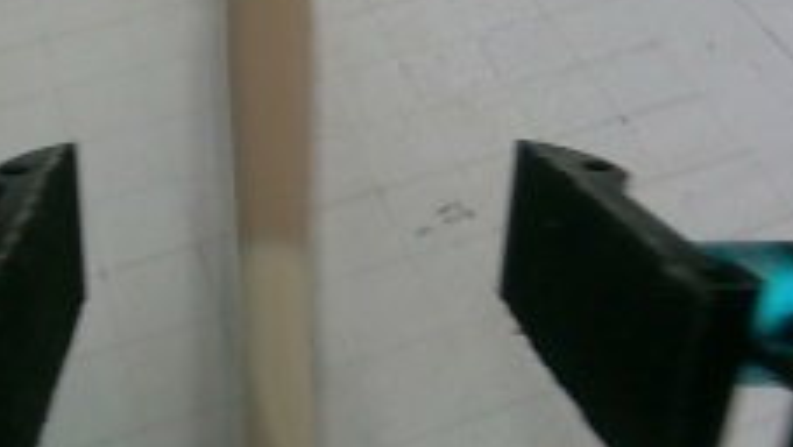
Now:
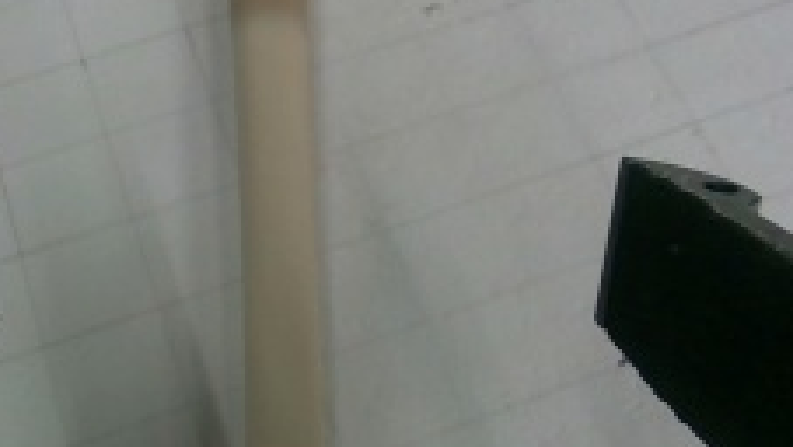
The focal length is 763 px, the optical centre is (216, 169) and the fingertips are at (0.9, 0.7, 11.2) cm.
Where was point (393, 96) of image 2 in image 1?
[388, 315]
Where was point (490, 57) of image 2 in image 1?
[479, 279]
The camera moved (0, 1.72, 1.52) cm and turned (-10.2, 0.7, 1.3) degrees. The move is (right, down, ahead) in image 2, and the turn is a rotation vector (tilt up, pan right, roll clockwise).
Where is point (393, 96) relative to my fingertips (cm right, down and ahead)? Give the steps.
Match in image 1: (388, 315)
Lens distortion: small
Without the rotation = (388, 315) rotated by (10.2, -0.7, -1.3) degrees = (377, 174)
Disparity in y = 174 − 96 = 78 px
Pixels from centre = 174 − 169 = 5 px
Depth = (focal length × move down − pixels from centre × move ahead) / disparity = (763 × 1.72 − 5 × 1.52) / 78 = (1312.36 − 7.6) / 78 = 1304.76 / 78 = 16.7 cm
Right of the camera = (x − centre x) × depth / focal length = (393 − 216) × 16.7 / 763 = 3.9 cm
Down from the camera = (y − centre y) × depth / focal length = (96 − 169) × 16.7 / 763 = -1.6 cm
Offset = (right, down, depth) − fingertips = (3.9, -1.6, 16.7) − (0.9, 0.7, 11.2) = (3.0, -2.3, 5.5) cm
Between the fingers? no
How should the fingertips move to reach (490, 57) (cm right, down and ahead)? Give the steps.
Match in image 1: (479, 279)
Lens distortion: small
Without the rotation = (479, 279) rotated by (10.2, -0.7, -1.3) degrees = (467, 136)
Disparity in y = 136 − 57 = 79 px
Pixels from centre = 136 − 169 = -33 px
Depth = (focal length × move down − pixels from centre × move ahead) / disparity = (763 × 1.72 − (-33) × 1.52) / 79 = (1312.36 − (-50.16)) / 79 = 1362.52 / 79 = 17.2 cm
Right of the camera = (x − centre x) × depth / focal length = (490 − 216) × 17.2 / 763 = 6.2 cm
Down from the camera = (y − centre y) × depth / focal length = (57 − 169) × 17.2 / 763 = -2.5 cm
Offset = (right, down, depth) − fingertips = (6.2, -2.5, 17.2) − (0.9, 0.7, 11.2) = (5.3, -3.2, 6.0) cm
Between the fingers? no
